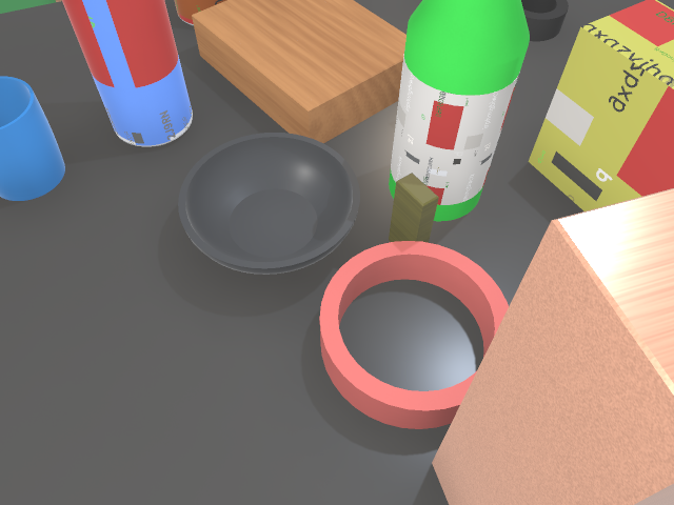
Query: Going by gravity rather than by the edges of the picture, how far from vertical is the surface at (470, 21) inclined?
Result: 27 degrees.
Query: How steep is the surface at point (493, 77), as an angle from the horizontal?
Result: 90 degrees.
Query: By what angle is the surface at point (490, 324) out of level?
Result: 88 degrees.
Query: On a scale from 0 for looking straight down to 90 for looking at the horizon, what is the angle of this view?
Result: 36 degrees.
